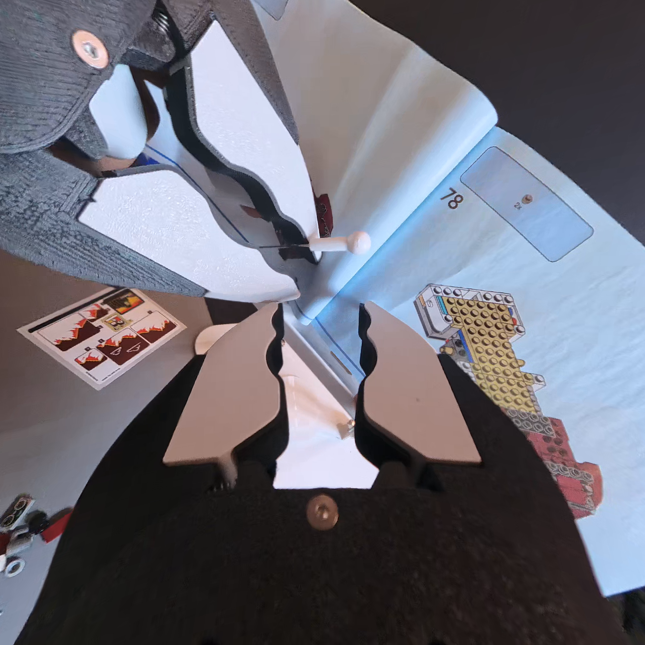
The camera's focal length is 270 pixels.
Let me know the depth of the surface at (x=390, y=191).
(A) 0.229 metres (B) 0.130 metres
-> B
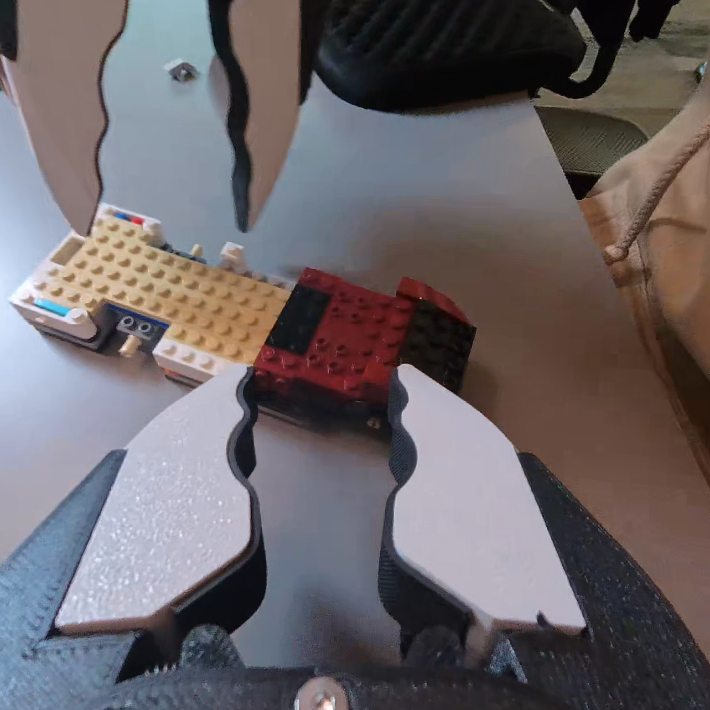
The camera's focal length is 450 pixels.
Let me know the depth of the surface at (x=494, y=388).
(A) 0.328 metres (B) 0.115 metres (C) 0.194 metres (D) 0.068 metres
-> C
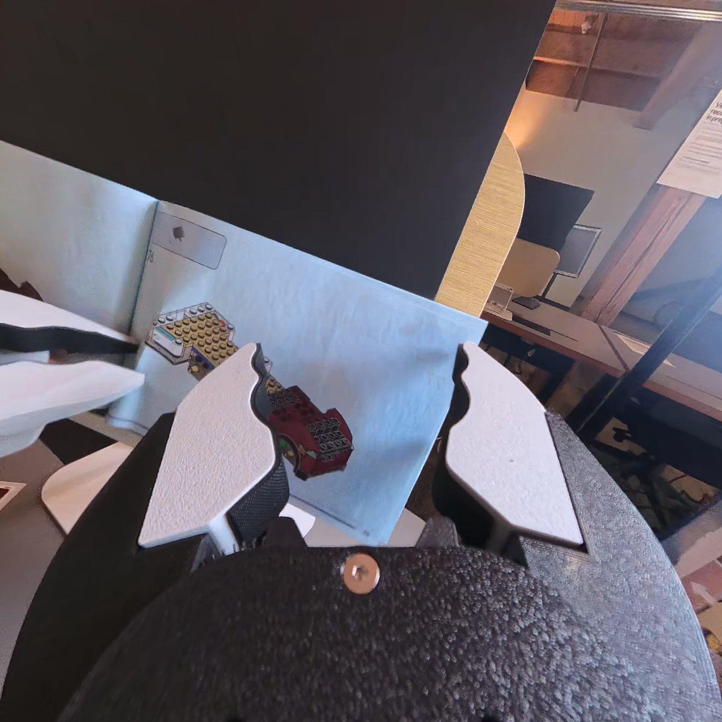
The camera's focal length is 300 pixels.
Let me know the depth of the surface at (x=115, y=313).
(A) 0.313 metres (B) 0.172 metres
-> B
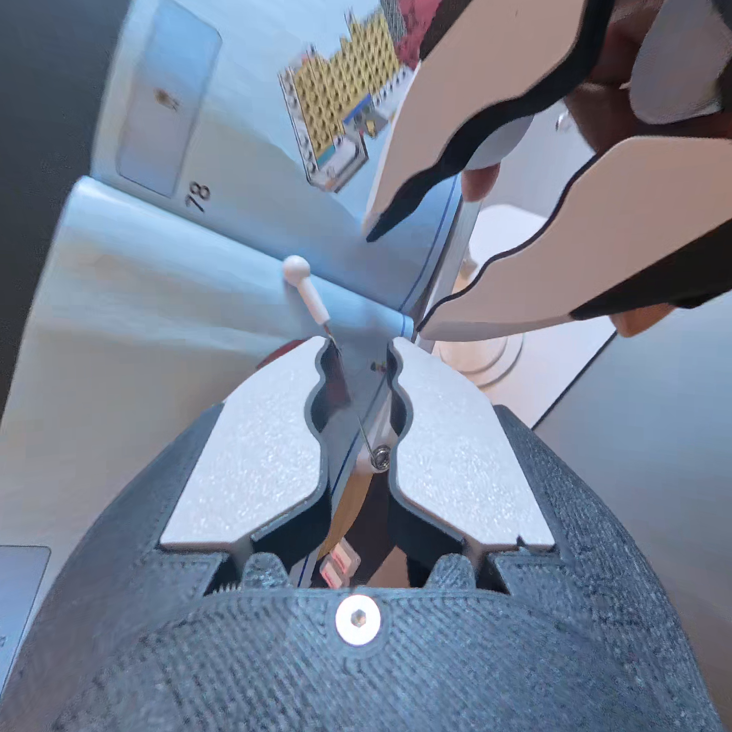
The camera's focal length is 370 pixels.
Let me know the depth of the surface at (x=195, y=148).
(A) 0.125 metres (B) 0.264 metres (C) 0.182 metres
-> A
